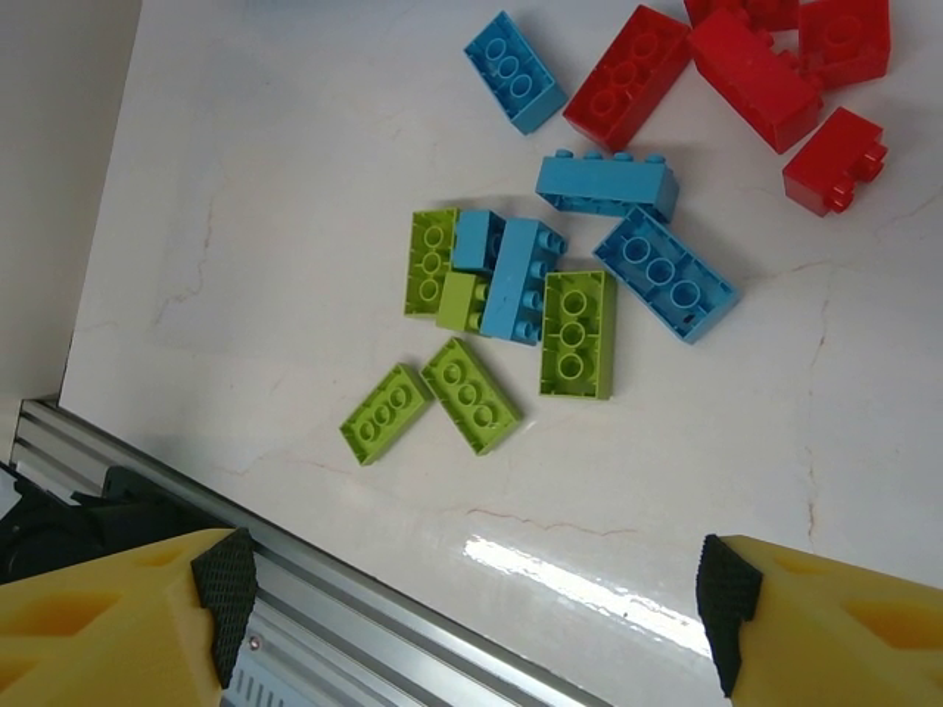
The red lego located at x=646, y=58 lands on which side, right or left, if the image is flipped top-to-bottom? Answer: Right
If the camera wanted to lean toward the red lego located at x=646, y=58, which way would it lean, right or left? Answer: Right
